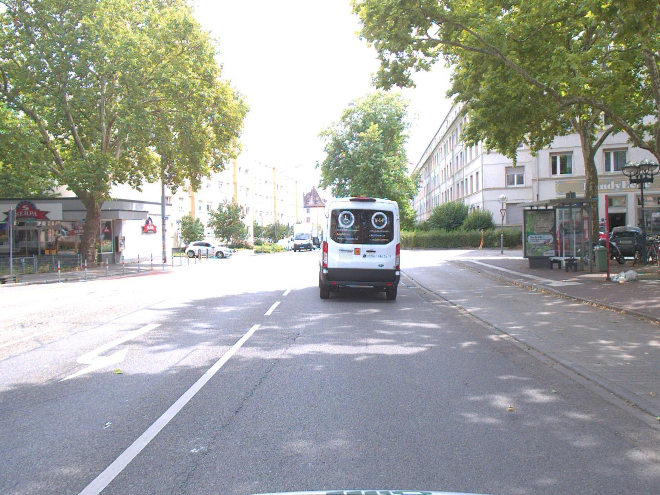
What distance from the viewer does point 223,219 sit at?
7958 centimetres

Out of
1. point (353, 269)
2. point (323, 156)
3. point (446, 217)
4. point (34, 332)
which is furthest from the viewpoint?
point (323, 156)

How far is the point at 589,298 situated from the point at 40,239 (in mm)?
39433

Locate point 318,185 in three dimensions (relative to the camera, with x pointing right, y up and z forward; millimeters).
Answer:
(-1307, 6963, 77800)

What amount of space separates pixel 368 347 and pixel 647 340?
419 cm

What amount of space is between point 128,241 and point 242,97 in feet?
57.0

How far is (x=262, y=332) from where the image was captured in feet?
36.8

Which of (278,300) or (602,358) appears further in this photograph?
(278,300)

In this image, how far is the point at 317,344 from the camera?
394 inches

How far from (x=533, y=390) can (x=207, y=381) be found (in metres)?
3.50

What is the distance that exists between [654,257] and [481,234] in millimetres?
23422

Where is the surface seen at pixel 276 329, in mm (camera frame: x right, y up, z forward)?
(-899, -1330, 11377)

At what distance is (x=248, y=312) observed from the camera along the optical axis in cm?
1390

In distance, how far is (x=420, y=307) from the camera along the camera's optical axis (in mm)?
15128

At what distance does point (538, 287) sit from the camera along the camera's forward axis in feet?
63.1

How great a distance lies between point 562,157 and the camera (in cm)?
5281

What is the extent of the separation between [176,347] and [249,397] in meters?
3.28

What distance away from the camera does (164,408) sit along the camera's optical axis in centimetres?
627

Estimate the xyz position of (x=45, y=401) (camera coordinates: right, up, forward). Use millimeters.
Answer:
(-2777, -1440, 6588)

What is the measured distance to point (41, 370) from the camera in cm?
805

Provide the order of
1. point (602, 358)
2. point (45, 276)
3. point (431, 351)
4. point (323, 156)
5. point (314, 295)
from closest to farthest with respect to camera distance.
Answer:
point (602, 358), point (431, 351), point (314, 295), point (45, 276), point (323, 156)

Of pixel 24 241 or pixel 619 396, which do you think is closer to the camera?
pixel 619 396
